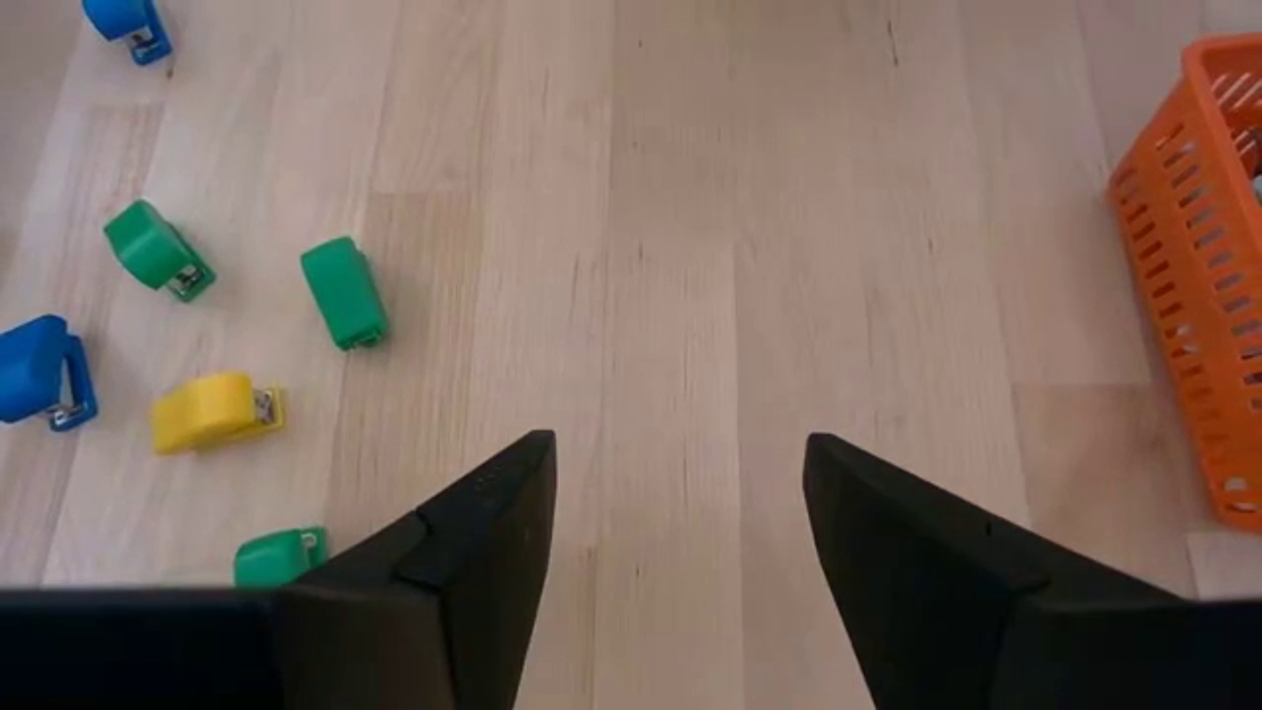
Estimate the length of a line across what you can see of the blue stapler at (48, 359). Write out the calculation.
True size ≈ 3.6 cm
Endpoints: (48, 316), (48, 417)
Size in the image = 417 - 316 = 101 px
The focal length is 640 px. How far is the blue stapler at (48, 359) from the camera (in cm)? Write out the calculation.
Depth = focal length × true size / size in the image = 640 × 3.6 / 101 = 22.8 cm
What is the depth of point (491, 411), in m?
0.222
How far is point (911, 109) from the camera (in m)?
0.247
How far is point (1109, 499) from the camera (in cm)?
20.5
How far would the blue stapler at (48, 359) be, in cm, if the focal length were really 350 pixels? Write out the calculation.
Depth = focal length × true size / size in the image = 350 × 3.6 / 101 = 12.5 cm
